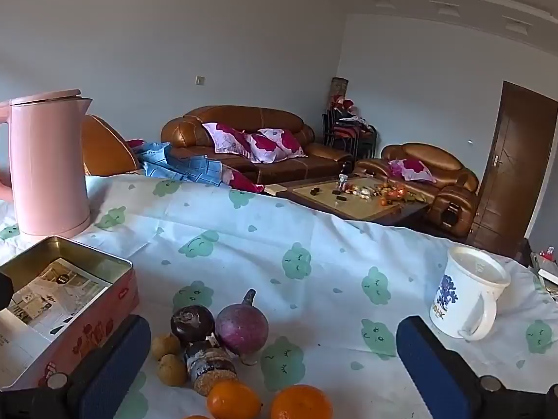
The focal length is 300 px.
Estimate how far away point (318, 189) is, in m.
1.966
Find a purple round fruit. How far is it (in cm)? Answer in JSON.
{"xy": [241, 326], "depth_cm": 24.6}
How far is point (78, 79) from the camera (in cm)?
182.4
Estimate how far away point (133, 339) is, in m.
0.091
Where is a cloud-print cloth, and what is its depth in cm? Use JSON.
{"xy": [317, 237], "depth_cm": 45.0}
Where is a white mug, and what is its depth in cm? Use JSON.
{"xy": [465, 299], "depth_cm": 29.7}
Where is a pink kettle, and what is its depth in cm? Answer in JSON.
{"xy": [42, 166], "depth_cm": 33.4}
